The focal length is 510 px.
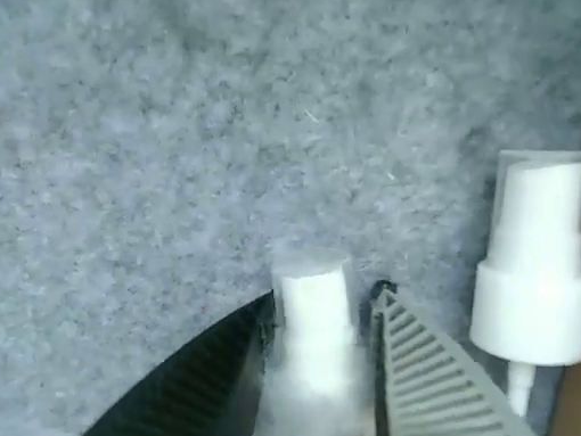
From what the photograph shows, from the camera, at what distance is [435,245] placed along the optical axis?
0.117 m

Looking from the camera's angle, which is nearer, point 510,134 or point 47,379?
point 510,134

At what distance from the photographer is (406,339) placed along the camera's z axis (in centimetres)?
10.4

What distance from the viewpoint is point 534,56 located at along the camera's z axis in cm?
10.7

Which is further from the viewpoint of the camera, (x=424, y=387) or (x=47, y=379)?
(x=47, y=379)

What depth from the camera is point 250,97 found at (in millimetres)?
112

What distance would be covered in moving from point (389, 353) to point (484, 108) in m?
0.055

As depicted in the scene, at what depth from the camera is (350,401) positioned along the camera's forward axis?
110 mm

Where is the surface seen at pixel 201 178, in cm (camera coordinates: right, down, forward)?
(-2.0, -0.9, 11.7)

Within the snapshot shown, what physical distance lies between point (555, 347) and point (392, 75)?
63 mm

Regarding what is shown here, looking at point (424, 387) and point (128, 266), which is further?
point (128, 266)

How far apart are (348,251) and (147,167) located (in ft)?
0.163

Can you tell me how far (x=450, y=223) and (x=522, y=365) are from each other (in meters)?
0.034

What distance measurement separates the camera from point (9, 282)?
0.414 feet

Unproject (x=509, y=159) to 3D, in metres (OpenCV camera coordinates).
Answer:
(0.044, -0.012, 0.105)

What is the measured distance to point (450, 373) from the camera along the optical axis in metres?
0.095

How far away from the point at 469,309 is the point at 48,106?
0.106m

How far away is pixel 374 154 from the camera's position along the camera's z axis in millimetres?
113

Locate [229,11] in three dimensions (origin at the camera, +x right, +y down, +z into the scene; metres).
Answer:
(-0.013, -0.043, 0.109)

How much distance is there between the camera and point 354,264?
11.9 centimetres
